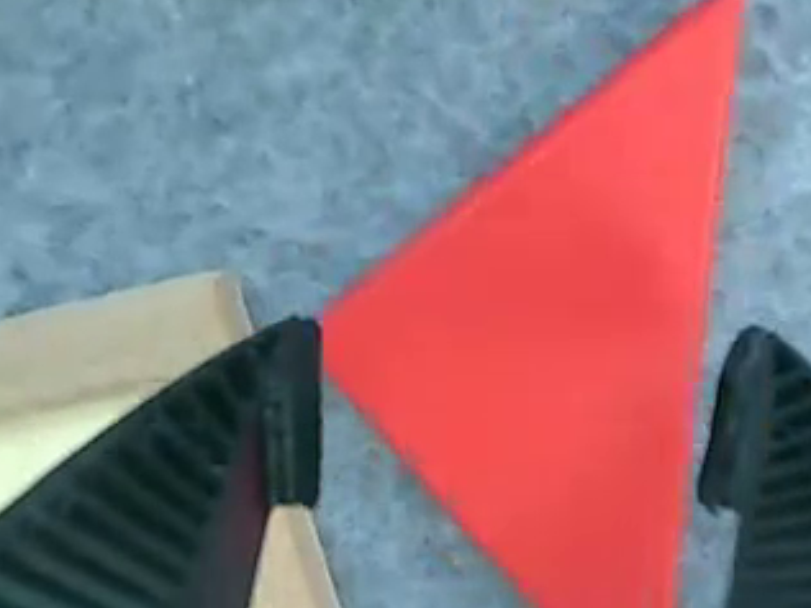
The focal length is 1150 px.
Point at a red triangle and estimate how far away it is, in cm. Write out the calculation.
Position in the image: (522, 347)
Edges: (324, 319), (699, 359)
Size in the image = √((699 − 324)² + (359 − 319)²) = 377 px
Real size ≈ 4.7 cm
Depth = focal length × real size / size in the image = 1150 × 4.7 / 377 = 14.3 cm
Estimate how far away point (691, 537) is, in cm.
14.9
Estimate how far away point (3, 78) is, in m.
0.154
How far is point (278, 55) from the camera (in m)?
0.148
